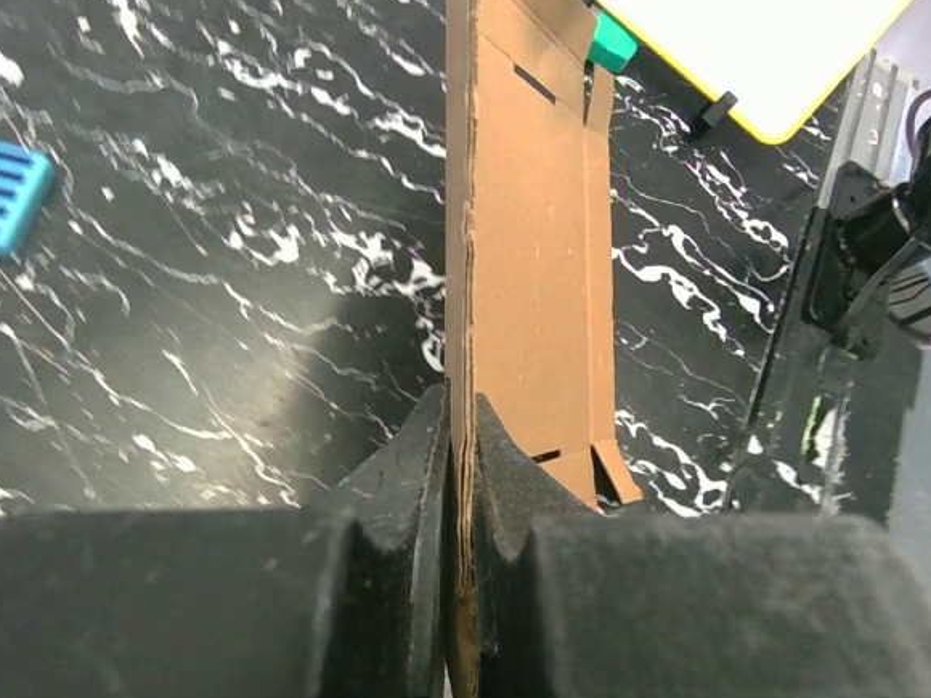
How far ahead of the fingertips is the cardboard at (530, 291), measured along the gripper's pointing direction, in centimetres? 12.8cm
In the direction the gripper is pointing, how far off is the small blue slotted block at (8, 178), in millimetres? 189mm
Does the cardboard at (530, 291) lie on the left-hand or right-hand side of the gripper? Right
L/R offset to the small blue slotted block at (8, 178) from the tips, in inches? Left by 9.5in
